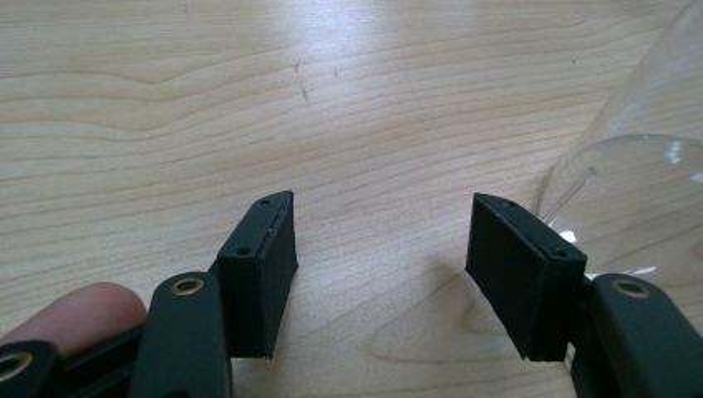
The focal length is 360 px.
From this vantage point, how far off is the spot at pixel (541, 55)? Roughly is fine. About 0.18 m.
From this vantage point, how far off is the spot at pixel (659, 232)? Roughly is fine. About 0.13 m.
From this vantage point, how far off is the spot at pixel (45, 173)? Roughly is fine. About 0.12 m.
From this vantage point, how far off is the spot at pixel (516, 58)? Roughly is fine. About 0.17 m.
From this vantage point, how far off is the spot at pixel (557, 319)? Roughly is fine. About 0.07 m.
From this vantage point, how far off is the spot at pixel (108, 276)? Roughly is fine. About 0.10 m.
